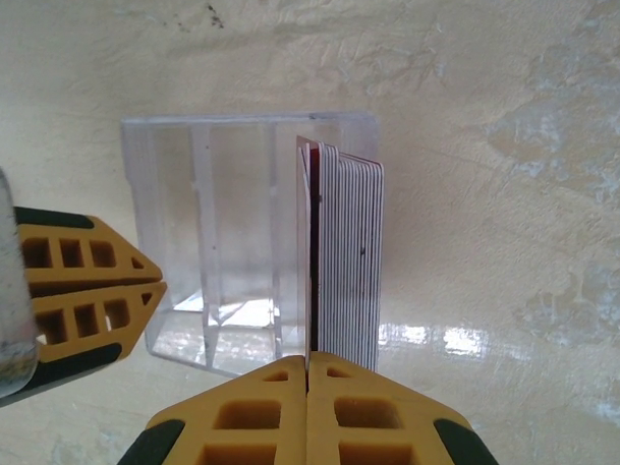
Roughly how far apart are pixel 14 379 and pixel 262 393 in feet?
0.261

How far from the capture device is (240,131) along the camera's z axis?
0.624 feet

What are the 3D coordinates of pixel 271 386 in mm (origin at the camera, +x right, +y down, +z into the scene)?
(-7, 29, 75)

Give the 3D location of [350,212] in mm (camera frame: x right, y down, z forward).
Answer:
(11, -5, 105)

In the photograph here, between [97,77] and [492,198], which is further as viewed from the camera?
[97,77]

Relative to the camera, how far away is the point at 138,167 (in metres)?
0.208

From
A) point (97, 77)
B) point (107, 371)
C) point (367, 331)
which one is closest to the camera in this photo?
point (367, 331)

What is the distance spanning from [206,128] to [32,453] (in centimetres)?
27.1

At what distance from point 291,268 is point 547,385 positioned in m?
0.135

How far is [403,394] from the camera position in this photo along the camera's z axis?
72 millimetres

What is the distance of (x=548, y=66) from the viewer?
0.157 meters

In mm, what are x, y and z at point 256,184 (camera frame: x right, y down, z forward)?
(-26, -23, 195)

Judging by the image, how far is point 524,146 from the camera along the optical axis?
167 mm

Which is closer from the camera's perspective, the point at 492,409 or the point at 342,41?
the point at 342,41

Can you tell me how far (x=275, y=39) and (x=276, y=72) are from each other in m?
0.014

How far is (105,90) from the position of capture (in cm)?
20.1

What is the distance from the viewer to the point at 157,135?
20.1cm

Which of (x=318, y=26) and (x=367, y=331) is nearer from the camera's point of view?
(x=367, y=331)

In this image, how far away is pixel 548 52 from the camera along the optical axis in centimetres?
15.6

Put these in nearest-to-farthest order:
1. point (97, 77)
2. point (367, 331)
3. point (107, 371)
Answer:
point (367, 331), point (97, 77), point (107, 371)

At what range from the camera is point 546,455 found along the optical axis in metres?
0.200

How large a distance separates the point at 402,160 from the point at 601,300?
0.107 m

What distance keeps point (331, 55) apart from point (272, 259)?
10.0 centimetres
